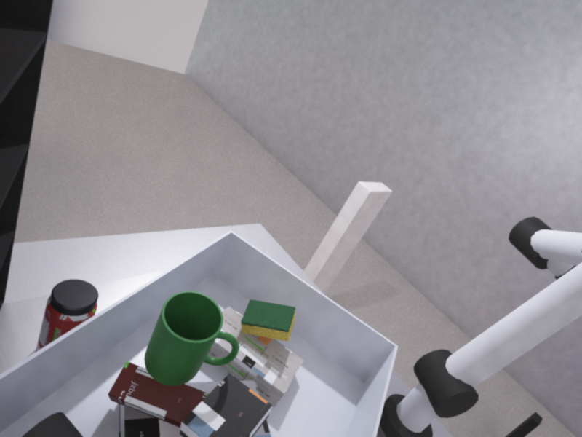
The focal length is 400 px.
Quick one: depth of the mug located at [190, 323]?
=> Its depth is about 56.9 centimetres.
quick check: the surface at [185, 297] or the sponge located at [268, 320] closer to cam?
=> I'd say the surface at [185, 297].
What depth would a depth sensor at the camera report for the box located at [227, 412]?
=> It's 50.1 centimetres away.
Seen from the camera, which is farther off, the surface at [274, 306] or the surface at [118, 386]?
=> Probably the surface at [274, 306].
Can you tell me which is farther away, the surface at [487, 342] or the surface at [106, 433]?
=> The surface at [487, 342] is further away.
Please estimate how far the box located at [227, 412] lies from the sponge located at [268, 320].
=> Close to 21.8 centimetres.
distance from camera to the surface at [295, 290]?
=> About 80.6 centimetres.
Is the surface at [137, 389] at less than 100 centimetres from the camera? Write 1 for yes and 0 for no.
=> 1
